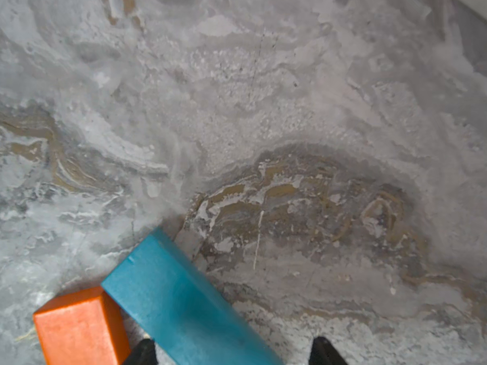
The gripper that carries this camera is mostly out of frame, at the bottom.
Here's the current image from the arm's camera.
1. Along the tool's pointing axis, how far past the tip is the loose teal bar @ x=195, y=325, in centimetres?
It's 1.8 cm.
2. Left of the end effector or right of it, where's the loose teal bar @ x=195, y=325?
Left.
